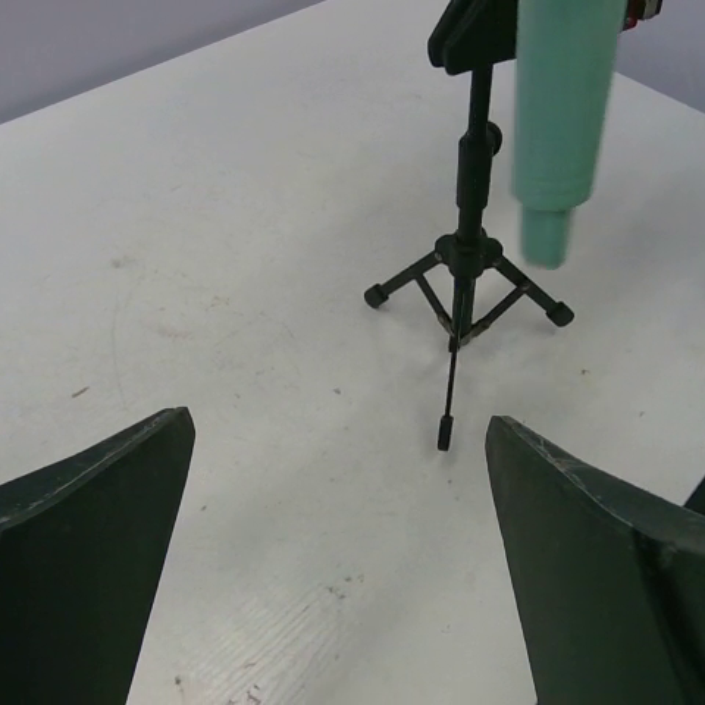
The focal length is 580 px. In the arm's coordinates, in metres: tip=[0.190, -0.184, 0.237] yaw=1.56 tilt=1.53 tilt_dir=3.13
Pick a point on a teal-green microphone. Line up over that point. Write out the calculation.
Teal-green microphone: at (569, 37)
Spot straight below the gripper: (330, 626)
Offset right in the image ≈ 0.069 m
Offset up in the image ≈ 0.116 m
Image right, in the arm's axes = (cos(yaw), sin(yaw)) = (cos(1.56), sin(1.56)) = (0.011, 1.000)
Image up, in the arm's axes = (-sin(yaw), cos(yaw)) = (-1.000, 0.011)
Move = offset right · image right + offset up · image up = 0.069 · (0.011, 1.000) + 0.116 · (-1.000, 0.011) = (-0.115, 0.070) m
Goal = tip + move = (0.190, -0.184) + (-0.115, 0.070) = (0.075, -0.114) m
Distance to move = √((-0.115)² + 0.070²) = 0.135 m
Lined up already (within 0.02 m)? 0.135 ≥ 0.02, so no
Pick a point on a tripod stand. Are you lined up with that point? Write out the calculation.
Tripod stand: at (467, 253)
Spot straight below the gripper: (330, 626)
Offset right in the image ≈ 0.076 m
Offset up in the image ≈ 0.194 m
Image right, in the arm's axes = (cos(yaw), sin(yaw)) = (cos(1.56), sin(1.56)) = (0.011, 1.000)
Image up, in the arm's axes = (-sin(yaw), cos(yaw)) = (-1.000, 0.011)
Move = offset right · image right + offset up · image up = 0.076 · (0.011, 1.000) + 0.194 · (-1.000, 0.011) = (-0.193, 0.078) m
Goal = tip + move = (0.190, -0.184) + (-0.193, 0.078) = (-0.003, -0.106) m
Distance to move = √((-0.193)² + 0.078²) = 0.208 m
Lined up (within 0.02 m)? 0.208 ≥ 0.02, so no
